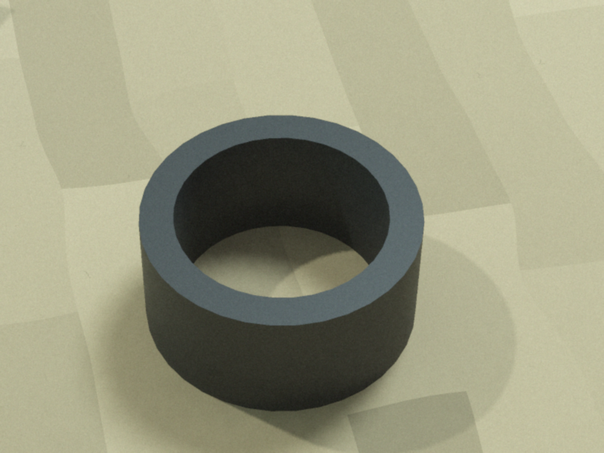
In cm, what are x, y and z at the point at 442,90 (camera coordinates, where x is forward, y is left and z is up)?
(70.3, -5.9, 5.7)

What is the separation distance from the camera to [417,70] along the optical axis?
712 millimetres

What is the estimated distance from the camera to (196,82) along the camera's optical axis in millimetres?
705

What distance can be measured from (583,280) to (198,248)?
146 millimetres

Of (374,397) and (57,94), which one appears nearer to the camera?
(374,397)

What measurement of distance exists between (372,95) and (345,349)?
160 mm

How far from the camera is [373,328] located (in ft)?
1.889

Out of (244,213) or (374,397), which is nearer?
(374,397)

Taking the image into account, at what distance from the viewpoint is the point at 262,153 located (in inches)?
24.42

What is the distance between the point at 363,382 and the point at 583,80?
189 millimetres

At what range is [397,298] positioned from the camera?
577 mm

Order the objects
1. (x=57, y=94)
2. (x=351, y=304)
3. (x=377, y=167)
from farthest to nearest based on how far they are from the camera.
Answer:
(x=57, y=94) → (x=377, y=167) → (x=351, y=304)

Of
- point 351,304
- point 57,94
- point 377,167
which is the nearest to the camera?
point 351,304

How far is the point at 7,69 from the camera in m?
0.708

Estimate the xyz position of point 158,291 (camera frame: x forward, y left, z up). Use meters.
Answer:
(0.579, 0.049, -0.022)

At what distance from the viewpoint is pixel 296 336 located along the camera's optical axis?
0.561m

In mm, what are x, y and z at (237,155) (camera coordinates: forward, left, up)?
(617, 24, 26)

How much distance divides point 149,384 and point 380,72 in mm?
186

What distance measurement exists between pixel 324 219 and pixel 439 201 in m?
0.050

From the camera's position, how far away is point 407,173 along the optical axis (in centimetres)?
60.4

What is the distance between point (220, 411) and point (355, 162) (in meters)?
0.102

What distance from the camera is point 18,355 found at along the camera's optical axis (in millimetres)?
607

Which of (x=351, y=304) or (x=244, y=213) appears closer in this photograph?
(x=351, y=304)
